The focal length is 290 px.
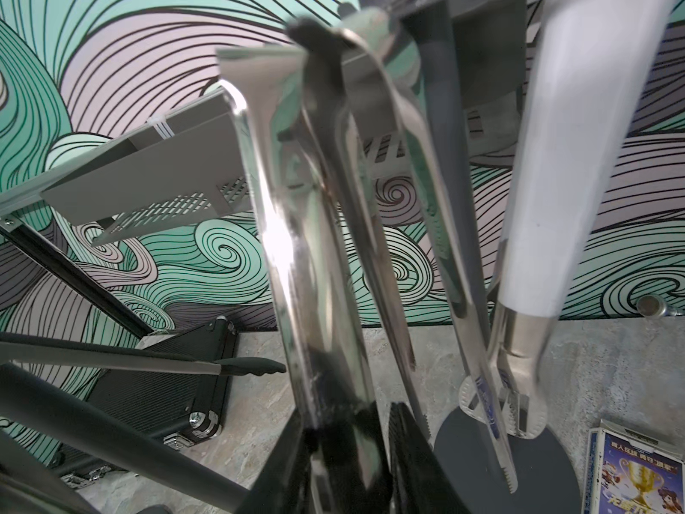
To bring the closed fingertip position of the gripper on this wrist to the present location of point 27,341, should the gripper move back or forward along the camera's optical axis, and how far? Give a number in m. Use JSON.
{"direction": "forward", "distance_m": 0.036}

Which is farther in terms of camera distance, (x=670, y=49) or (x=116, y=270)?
(x=116, y=270)

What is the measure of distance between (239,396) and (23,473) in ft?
1.346

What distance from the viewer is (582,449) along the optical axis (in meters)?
0.304

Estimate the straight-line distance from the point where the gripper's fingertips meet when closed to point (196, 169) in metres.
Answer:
0.174

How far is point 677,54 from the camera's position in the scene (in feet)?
0.715

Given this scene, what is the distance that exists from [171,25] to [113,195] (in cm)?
18.7

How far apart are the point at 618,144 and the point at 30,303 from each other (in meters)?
0.930

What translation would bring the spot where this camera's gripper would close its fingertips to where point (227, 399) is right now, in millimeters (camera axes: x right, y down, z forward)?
(-204, 186, 420)

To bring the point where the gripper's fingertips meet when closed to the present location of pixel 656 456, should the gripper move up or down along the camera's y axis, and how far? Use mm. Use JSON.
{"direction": "down", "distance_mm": 128}

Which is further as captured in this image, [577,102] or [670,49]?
[670,49]

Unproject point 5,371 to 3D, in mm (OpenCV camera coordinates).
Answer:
(-162, 51, 141)

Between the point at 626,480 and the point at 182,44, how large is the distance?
595 mm

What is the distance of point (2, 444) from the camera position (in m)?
0.124

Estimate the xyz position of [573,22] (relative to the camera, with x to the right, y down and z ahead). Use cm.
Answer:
(5.0, -4.7, 6.2)

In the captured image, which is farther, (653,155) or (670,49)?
(653,155)

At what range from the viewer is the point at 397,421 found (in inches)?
3.26

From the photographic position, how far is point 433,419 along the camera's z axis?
0.377 m

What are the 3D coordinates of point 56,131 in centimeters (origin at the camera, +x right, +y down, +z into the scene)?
(-41.1, -16.8, 41.5)

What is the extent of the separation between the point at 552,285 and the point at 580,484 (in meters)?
0.315

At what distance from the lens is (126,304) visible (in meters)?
0.737

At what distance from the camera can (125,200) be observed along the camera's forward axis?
9.11 inches

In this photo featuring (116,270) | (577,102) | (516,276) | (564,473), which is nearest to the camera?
(577,102)

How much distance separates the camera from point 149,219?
0.796 feet

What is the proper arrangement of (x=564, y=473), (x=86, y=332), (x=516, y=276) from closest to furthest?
(x=516, y=276) < (x=564, y=473) < (x=86, y=332)

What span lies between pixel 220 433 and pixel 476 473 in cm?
38.2

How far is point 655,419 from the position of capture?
30.0 cm
